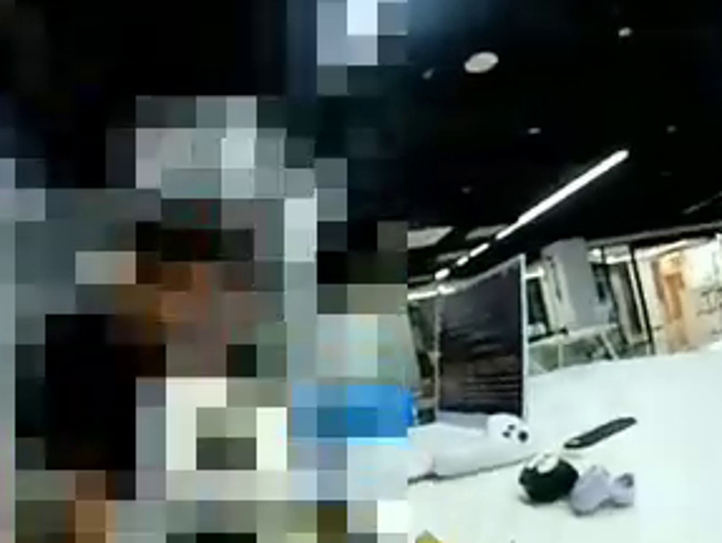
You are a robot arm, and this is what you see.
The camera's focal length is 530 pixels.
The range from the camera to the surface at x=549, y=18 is 272 centimeters.
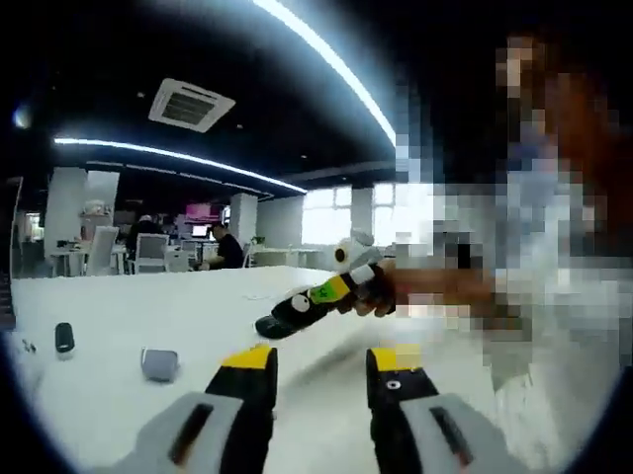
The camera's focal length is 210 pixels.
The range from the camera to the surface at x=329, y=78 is 163 centimeters.
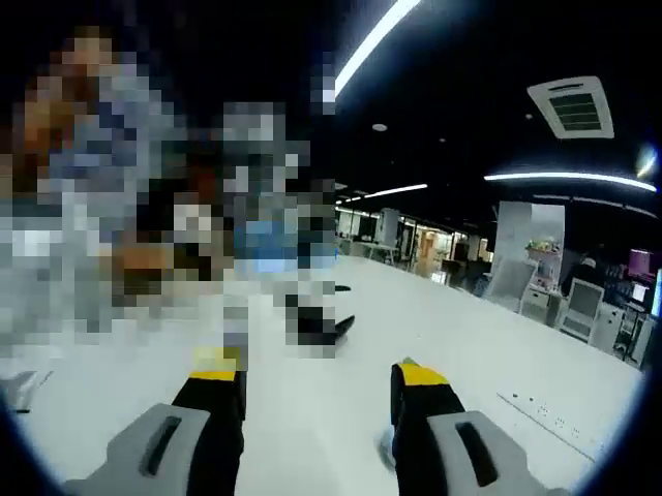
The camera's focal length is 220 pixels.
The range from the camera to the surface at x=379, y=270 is 122 centimeters.
